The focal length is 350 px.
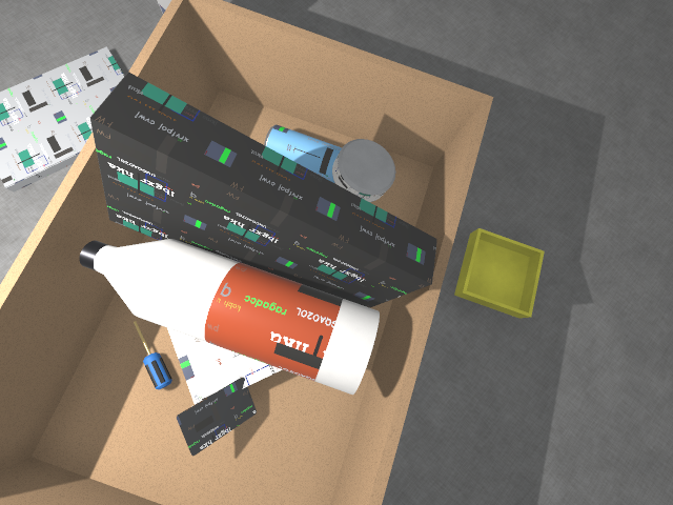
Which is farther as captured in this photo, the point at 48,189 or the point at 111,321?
the point at 48,189

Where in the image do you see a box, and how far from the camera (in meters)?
[247, 200], 0.284 meters

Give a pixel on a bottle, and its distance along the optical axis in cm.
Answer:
[241, 308], 32.6 cm

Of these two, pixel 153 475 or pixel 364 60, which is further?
pixel 153 475

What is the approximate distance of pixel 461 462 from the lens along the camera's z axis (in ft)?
1.580

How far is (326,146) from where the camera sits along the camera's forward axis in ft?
1.695

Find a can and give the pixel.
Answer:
(364,169)

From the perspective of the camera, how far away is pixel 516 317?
1.750 feet

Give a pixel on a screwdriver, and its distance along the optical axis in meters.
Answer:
(155, 366), 0.456 meters

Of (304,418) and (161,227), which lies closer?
(161,227)

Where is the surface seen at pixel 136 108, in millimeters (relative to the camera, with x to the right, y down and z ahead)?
(-148, -106, 259)

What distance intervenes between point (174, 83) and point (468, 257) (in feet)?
1.564

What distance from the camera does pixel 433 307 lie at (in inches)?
14.01

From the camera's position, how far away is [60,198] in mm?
352

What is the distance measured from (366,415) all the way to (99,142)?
1.290ft

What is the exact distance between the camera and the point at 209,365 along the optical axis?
44.9 cm

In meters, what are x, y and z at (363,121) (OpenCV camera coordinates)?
(0.041, -0.198, 0.530)

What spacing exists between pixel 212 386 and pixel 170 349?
8.9cm

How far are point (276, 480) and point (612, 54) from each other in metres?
0.930

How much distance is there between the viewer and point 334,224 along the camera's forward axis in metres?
0.307

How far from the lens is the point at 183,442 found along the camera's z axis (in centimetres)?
45.8
